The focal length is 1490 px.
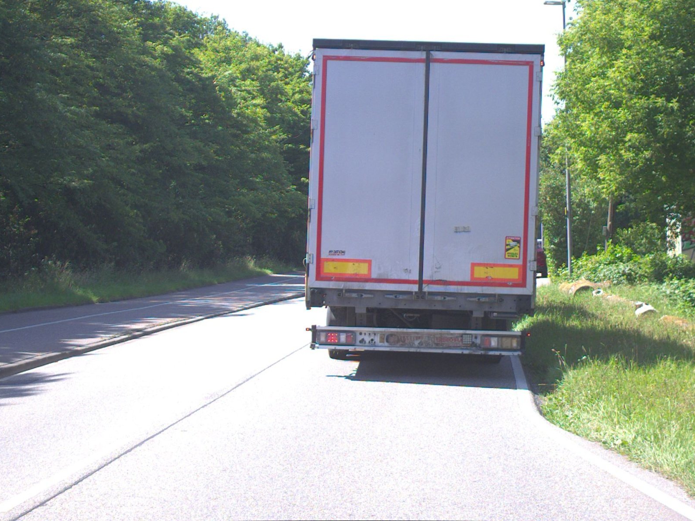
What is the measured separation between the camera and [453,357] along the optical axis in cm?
1627

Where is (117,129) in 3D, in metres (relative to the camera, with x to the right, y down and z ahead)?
(-7.42, -4.20, 48.02)

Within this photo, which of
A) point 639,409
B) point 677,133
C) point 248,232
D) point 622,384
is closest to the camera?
point 639,409

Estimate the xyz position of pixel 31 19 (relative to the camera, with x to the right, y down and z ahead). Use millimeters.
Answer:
(-8833, -6694, 41583)

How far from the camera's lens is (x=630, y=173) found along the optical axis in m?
34.1

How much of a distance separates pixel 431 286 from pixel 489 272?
64 centimetres

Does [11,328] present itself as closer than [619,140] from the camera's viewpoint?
Yes

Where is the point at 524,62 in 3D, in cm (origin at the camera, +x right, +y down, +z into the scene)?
(188, -210, 1588)

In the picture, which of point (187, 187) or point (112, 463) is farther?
point (187, 187)

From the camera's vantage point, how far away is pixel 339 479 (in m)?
9.64

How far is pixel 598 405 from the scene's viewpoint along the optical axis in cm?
1358

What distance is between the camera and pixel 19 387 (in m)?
17.4

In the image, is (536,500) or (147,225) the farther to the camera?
(147,225)

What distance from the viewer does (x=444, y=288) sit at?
16.0 meters

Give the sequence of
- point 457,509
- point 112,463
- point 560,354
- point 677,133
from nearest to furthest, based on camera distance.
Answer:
1. point 457,509
2. point 112,463
3. point 560,354
4. point 677,133

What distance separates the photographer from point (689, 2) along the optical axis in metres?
33.7

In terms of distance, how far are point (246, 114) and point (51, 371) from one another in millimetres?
45624

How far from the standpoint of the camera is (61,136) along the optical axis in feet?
135

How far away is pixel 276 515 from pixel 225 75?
2512 inches

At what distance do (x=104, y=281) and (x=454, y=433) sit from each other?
3307 centimetres

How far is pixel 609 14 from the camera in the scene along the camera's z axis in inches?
1385

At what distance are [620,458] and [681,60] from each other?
2473 centimetres

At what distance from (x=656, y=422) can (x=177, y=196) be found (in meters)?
46.8
